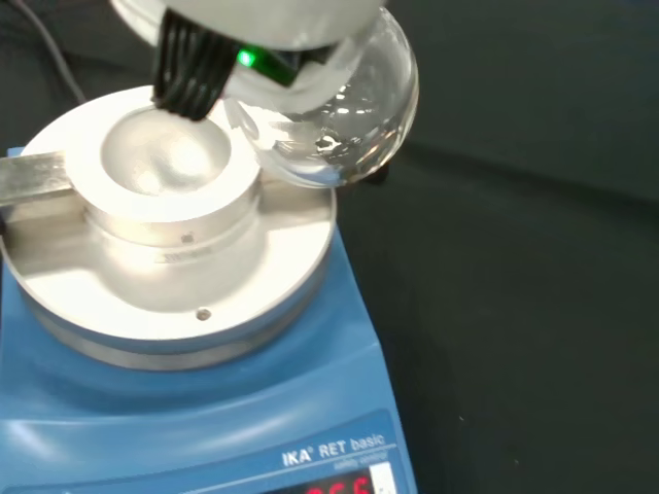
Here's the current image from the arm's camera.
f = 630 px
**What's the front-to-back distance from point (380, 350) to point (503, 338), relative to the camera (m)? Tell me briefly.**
The extra depth of point (503, 338) over point (380, 350) is 0.082 metres.

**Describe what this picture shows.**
A gripper holds a clear round vessel beside a blue lab hotplate with a silver metal fitting on top, against a dark background.

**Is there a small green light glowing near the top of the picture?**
Yes, there is.

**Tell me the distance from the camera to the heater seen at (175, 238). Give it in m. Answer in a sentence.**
The distance between the camera and the heater seen at (175, 238) comes out to 0.247 metres.

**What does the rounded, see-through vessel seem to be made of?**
Clear glass

